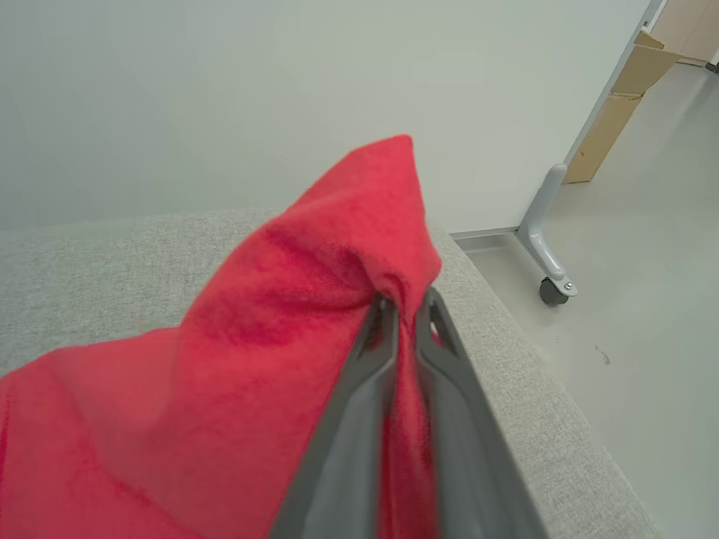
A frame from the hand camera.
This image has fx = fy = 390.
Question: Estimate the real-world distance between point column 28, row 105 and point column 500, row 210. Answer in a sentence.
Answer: Point column 28, row 105 and point column 500, row 210 sit about 75.1 cm from each other.

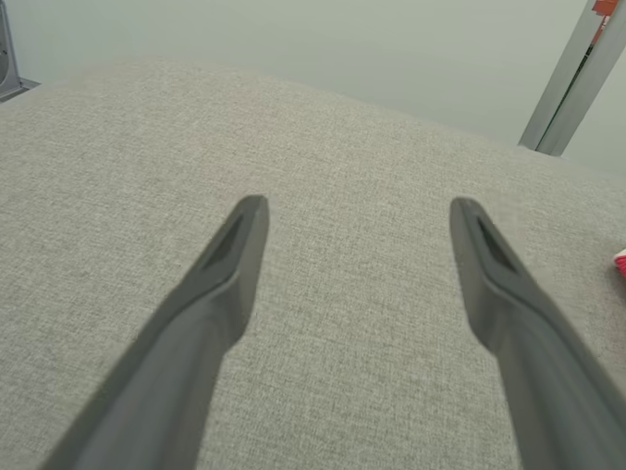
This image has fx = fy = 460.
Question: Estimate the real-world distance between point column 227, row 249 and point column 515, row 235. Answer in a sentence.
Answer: Point column 227, row 249 and point column 515, row 235 sit about 25.9 cm from each other.

